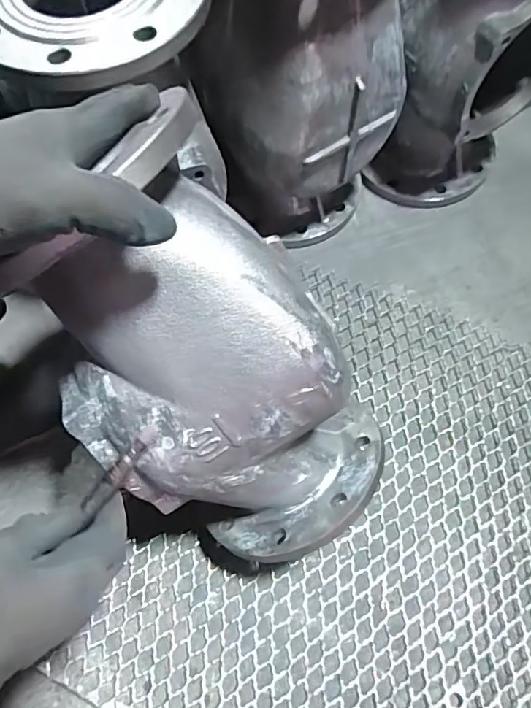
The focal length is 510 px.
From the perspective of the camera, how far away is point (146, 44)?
429 millimetres

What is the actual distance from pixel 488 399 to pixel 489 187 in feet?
1.186

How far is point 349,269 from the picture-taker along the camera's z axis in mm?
771

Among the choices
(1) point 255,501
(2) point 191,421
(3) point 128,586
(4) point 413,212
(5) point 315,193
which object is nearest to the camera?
(2) point 191,421

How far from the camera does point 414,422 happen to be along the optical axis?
0.667 metres

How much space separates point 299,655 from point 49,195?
0.521m

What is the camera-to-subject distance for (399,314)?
739 mm

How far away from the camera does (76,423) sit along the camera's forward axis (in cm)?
38.1

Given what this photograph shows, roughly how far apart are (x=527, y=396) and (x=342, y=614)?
0.362m

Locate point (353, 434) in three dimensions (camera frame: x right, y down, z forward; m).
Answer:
(0.090, 0.091, 0.542)

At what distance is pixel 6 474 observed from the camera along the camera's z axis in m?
0.623

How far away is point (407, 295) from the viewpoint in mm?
753

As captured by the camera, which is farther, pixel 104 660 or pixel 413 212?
pixel 413 212

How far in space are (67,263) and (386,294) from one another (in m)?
0.510

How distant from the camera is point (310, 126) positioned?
601 mm

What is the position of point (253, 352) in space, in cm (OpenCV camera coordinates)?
(-1.1, 0.3, 37.0)

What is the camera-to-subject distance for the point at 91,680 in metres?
0.511

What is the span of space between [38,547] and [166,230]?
0.221m

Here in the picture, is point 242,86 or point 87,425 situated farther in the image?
point 242,86

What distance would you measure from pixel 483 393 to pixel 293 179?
1.192ft

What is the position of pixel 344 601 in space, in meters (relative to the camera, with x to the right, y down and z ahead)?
(0.088, 0.290, 0.565)

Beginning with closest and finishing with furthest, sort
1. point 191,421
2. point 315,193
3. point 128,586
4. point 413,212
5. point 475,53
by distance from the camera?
1. point 191,421
2. point 128,586
3. point 475,53
4. point 315,193
5. point 413,212
